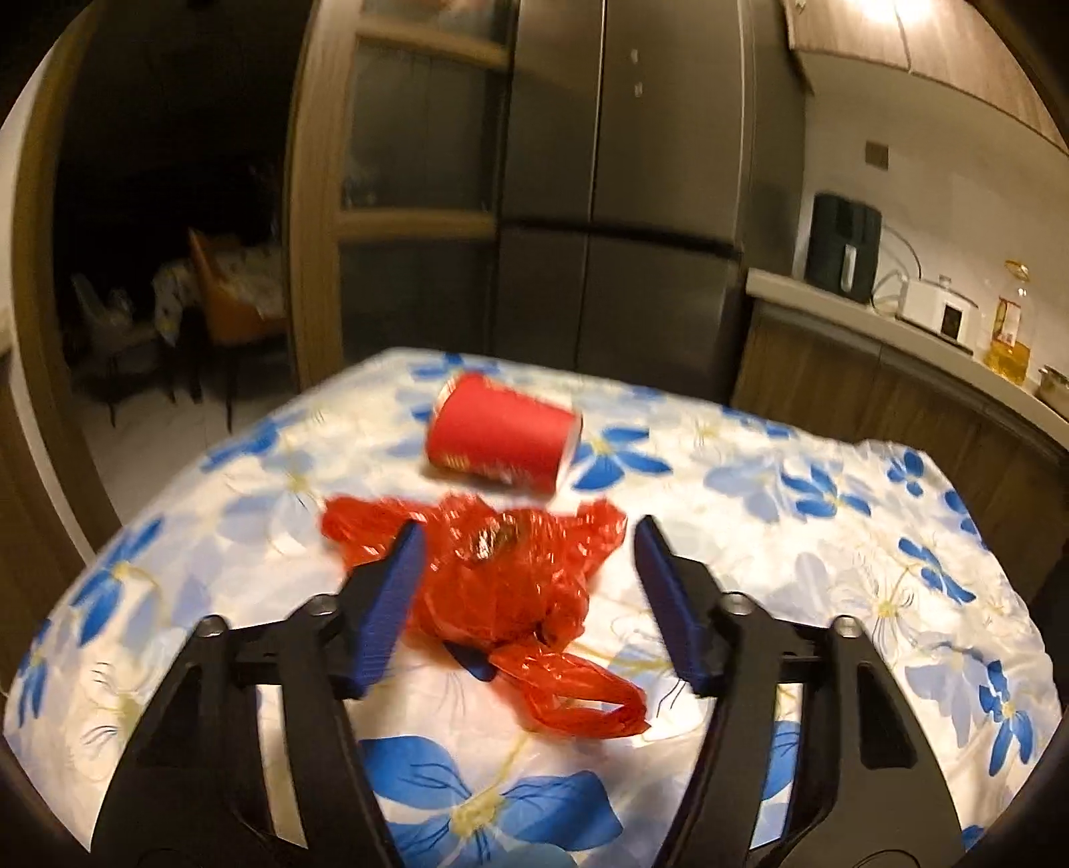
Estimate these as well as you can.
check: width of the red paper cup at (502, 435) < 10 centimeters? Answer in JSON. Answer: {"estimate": true}
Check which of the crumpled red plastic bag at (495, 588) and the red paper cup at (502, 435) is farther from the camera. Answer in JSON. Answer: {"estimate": "red paper cup"}
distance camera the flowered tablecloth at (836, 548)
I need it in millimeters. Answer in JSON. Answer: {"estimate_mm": 220}
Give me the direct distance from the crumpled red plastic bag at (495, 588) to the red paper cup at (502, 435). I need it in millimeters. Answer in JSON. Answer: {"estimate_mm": 123}
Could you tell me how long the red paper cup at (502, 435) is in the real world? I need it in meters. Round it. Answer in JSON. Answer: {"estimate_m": 0.09}
